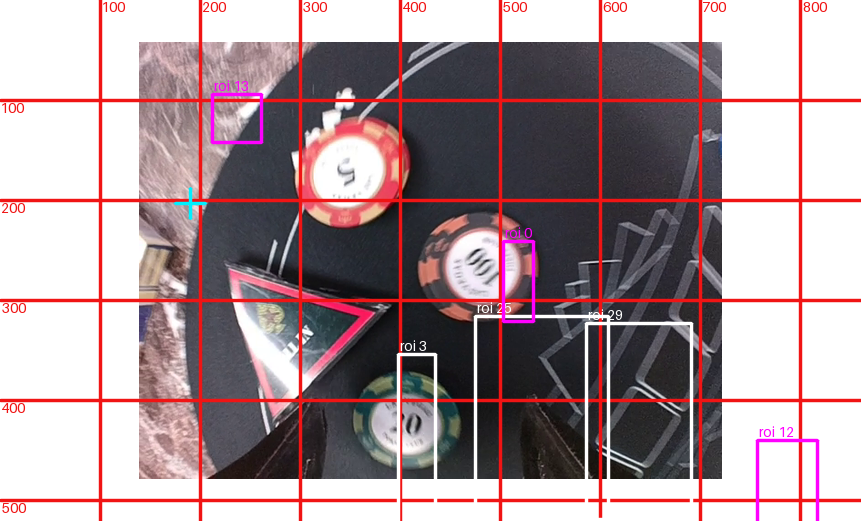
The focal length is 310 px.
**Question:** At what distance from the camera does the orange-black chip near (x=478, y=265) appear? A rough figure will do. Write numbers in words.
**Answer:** one hundred eleven millimetres

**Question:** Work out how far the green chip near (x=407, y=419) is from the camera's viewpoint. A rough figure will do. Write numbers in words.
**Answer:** one hundred four millimetres

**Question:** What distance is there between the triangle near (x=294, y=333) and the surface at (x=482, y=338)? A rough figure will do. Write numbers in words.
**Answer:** seventy-one millimetres

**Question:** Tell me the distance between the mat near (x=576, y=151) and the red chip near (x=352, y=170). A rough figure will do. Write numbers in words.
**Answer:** ninety-four millimetres

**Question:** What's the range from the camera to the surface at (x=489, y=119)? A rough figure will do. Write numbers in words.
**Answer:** one hundred twenty millimetres

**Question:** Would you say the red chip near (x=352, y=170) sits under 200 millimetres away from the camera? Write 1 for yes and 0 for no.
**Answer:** 1

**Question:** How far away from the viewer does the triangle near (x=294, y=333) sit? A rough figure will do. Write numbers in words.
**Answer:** one hundred six millimetres

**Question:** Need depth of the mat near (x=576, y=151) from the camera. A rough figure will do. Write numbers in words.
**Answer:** one hundred nineteen millimetres

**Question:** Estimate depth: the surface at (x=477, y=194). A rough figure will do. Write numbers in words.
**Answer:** one hundred nineteen millimetres

